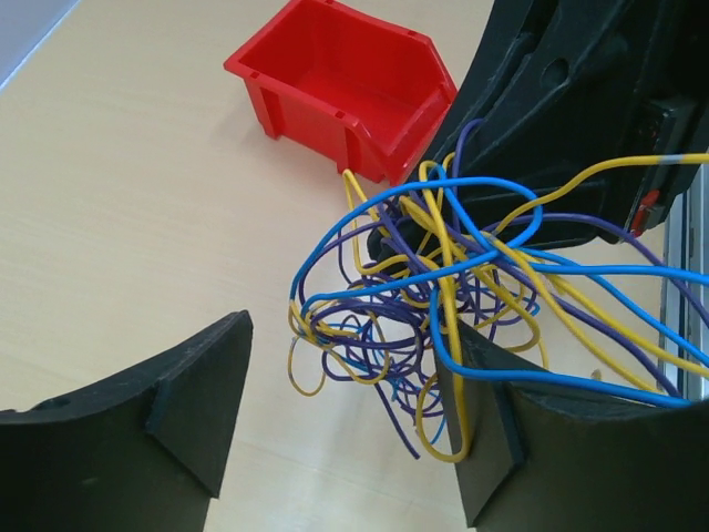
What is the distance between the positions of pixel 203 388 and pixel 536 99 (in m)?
0.121

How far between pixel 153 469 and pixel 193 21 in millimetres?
574

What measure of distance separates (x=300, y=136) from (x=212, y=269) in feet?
0.500

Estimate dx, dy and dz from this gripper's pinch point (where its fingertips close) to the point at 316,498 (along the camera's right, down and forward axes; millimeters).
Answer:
(-23, 142, 153)

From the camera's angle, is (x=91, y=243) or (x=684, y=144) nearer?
(x=684, y=144)

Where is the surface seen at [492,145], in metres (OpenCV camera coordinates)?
(0.041, -0.039, 0.133)

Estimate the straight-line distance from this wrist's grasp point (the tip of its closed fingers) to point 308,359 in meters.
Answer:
0.204

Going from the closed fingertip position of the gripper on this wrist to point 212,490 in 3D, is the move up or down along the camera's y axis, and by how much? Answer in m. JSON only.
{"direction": "down", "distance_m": 0.040}

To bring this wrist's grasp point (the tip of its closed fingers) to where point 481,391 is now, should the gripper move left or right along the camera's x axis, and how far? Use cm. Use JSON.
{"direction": "right", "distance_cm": 3.3}

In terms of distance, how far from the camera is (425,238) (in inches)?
5.58

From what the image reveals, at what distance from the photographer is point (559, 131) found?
138mm

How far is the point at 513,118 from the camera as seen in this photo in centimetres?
12.9

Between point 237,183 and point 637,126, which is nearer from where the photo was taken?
point 637,126

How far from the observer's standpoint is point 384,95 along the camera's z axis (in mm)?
448

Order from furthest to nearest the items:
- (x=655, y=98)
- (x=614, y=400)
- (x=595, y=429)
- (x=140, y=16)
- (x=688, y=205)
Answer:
(x=140, y=16) > (x=688, y=205) > (x=655, y=98) > (x=614, y=400) > (x=595, y=429)

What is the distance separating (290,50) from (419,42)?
0.129 meters

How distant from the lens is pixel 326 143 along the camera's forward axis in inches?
15.81

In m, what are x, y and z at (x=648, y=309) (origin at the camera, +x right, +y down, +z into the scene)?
(0.237, 0.031, 0.349)

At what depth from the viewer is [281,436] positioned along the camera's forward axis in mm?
320

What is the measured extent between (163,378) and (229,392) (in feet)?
0.132

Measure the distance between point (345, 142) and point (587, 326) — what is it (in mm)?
249

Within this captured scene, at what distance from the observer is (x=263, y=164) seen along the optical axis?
0.424 meters

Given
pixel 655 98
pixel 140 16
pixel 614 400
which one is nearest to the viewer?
pixel 614 400

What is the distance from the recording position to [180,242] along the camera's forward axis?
39.2 cm

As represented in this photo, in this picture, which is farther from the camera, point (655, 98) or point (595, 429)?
point (655, 98)

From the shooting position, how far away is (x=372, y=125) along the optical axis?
1.426 feet

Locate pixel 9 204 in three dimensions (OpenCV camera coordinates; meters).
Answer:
(-0.338, -0.066, 0.417)
